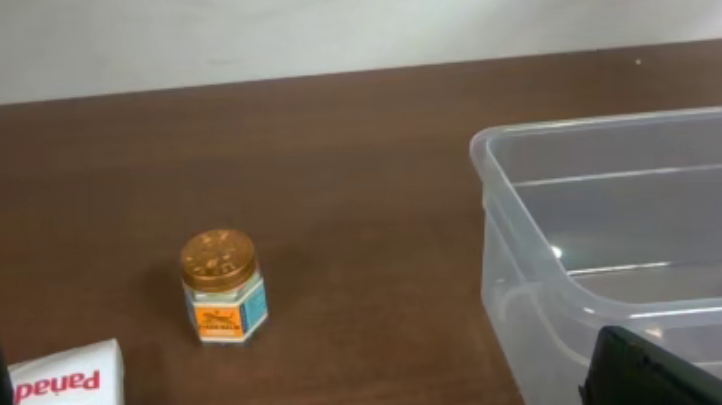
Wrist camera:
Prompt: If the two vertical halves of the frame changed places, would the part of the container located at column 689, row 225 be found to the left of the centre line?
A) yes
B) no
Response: A) yes

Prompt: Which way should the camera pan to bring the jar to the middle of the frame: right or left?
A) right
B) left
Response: B) left

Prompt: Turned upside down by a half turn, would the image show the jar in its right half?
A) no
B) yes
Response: B) yes

